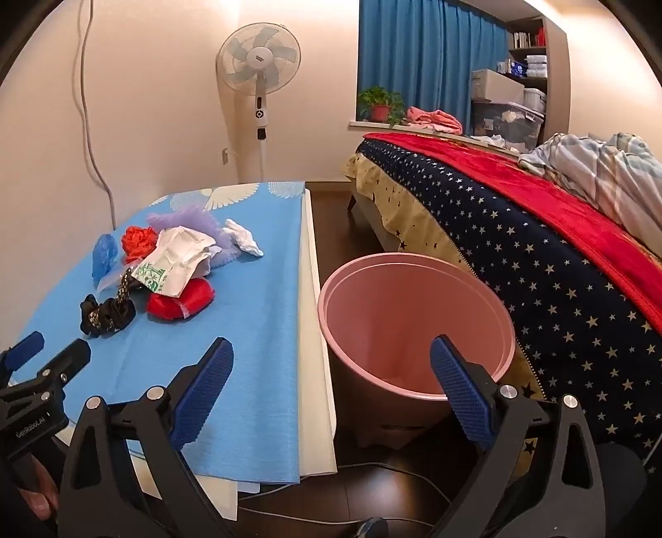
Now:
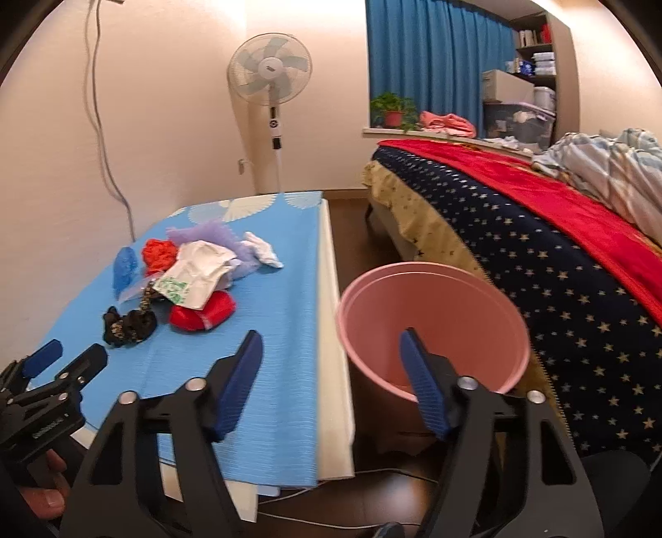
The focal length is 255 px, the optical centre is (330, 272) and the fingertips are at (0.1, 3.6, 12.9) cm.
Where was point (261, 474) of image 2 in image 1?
[241, 469]
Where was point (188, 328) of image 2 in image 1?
[166, 317]
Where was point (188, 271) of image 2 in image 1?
[167, 258]
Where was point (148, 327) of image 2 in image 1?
[126, 316]
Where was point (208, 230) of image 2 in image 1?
[188, 216]
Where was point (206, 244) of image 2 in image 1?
[185, 230]
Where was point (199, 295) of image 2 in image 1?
[177, 282]
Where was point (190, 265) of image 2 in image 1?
[169, 251]
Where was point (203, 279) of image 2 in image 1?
[181, 266]
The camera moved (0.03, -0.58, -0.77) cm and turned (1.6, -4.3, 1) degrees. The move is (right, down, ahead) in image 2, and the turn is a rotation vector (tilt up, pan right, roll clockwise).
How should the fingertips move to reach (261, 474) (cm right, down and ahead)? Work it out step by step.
In image 1: (241, 469)
Lens distortion: too large to triangulate
Estimated depth ≈ 13.9 cm
Right of the camera ≈ -5.1 cm
Down from the camera ≈ 15.0 cm
Offset = (right, down, depth) - fingertips = (-5.1, 15.0, 13.9) - (0.1, 3.6, 12.9) = (-5.2, 11.4, 1.0) cm
Would closing now pinch that exact spot? no
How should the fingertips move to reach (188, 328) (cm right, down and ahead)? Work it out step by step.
In image 1: (166, 317)
Lens distortion: too large to triangulate
Estimated depth ≈ 25.9 cm
Right of the camera ≈ -16.5 cm
Down from the camera ≈ 6.6 cm
Offset = (right, down, depth) - fingertips = (-16.5, 6.6, 25.9) - (0.1, 3.6, 12.9) = (-16.6, 3.0, 13.0) cm
Would closing now pinch that exact spot? no
